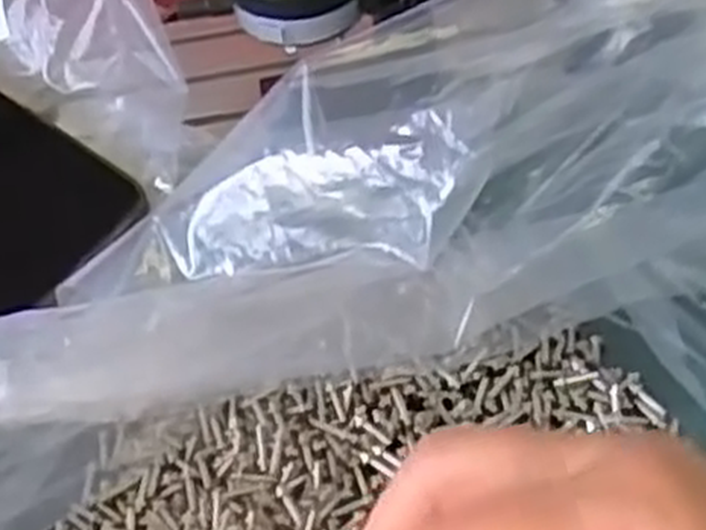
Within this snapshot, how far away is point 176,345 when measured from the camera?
376mm

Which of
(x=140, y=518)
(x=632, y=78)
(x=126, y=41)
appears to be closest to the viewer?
(x=140, y=518)

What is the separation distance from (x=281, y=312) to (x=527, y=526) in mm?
187

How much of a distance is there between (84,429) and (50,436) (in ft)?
0.038

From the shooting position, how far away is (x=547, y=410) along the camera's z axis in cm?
36.1

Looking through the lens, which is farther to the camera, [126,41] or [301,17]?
[126,41]

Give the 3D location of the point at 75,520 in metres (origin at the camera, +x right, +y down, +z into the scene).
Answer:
(-0.091, 0.084, 0.345)

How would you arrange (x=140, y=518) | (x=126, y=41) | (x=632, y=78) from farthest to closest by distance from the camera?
(x=126, y=41) > (x=632, y=78) > (x=140, y=518)

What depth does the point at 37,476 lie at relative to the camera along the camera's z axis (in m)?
0.353

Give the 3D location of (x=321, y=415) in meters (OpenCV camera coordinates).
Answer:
(-0.011, 0.051, 0.360)

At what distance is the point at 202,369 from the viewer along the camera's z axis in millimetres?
378

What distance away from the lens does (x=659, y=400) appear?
1.179 ft

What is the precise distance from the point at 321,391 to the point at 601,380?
3.75 inches

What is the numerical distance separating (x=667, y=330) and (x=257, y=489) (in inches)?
5.85

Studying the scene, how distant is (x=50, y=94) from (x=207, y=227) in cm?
14.2

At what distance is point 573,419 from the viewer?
14.06 inches

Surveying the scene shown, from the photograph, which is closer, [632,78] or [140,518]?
[140,518]

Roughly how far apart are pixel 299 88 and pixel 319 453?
123mm

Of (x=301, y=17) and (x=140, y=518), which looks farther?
(x=301, y=17)

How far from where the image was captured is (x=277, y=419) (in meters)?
0.357

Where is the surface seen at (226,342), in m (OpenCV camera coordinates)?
(-0.045, 0.028, 0.379)

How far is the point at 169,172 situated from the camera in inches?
16.20

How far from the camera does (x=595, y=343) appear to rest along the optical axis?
0.376 m
